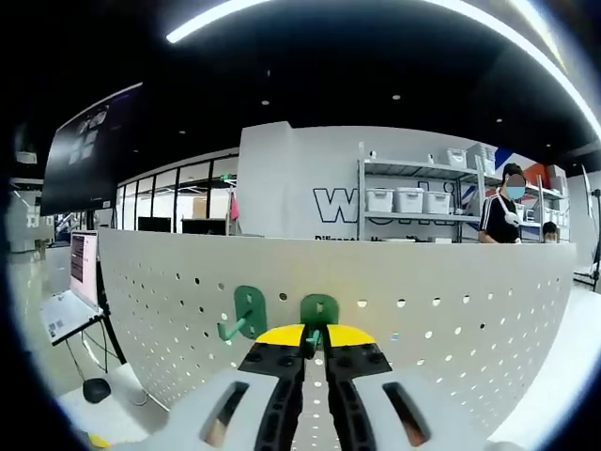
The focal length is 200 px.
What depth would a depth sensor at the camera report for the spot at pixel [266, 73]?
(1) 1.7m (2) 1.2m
1
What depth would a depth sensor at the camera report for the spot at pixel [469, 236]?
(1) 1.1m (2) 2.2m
2
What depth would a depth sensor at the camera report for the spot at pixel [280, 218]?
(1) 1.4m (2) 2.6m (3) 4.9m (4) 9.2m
2
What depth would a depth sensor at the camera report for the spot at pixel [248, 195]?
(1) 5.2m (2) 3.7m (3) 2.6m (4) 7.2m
3
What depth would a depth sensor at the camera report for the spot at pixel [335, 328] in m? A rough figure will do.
0.1m
